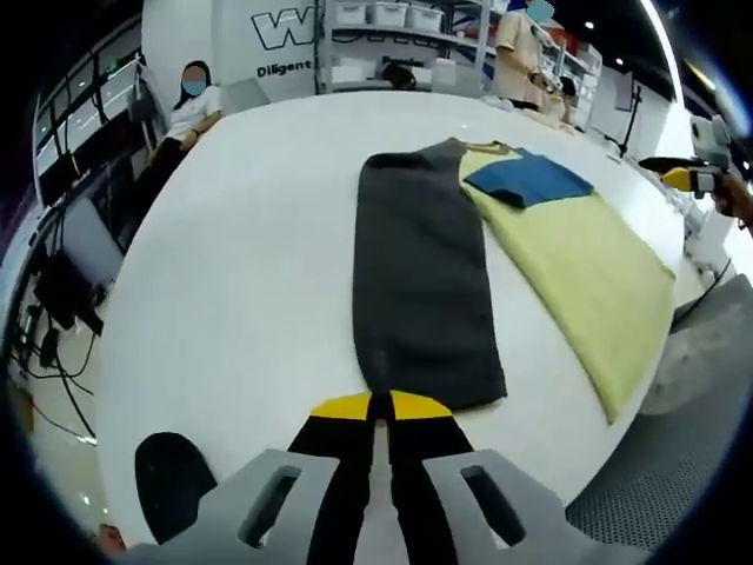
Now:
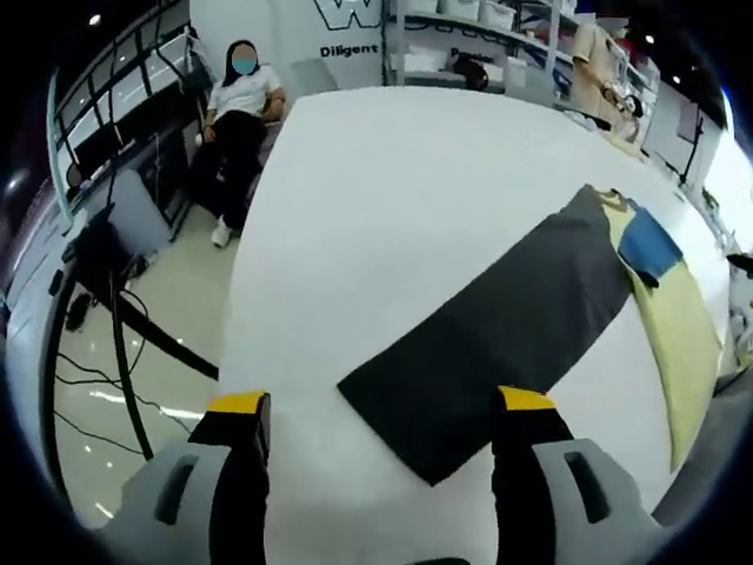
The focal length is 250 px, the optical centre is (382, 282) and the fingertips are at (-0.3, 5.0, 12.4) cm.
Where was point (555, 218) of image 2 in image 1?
[383, 156]
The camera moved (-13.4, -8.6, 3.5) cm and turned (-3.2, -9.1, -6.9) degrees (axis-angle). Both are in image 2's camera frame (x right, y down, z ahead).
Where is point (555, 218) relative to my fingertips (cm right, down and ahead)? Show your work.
Same point in image 1: (383, 156)
Lens distortion: too large to triangulate
Depth ≈ 23.3 cm
Right of the camera ≈ 20.1 cm
Down from the camera ≈ -7.4 cm
Offset = (right, down, depth) - fingertips = (20.1, -7.4, 23.3) - (-0.3, 5.0, 12.4) = (20.4, -12.4, 10.9) cm
Between the fingers? no
